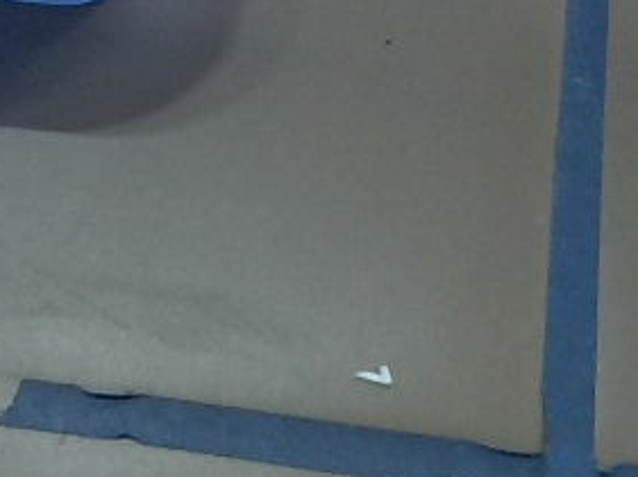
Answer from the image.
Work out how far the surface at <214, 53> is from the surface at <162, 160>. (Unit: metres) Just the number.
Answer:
0.034
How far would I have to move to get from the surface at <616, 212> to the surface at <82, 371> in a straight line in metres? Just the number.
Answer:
0.114
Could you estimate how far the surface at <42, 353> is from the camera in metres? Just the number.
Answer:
0.205
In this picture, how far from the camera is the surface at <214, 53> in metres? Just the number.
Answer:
0.252
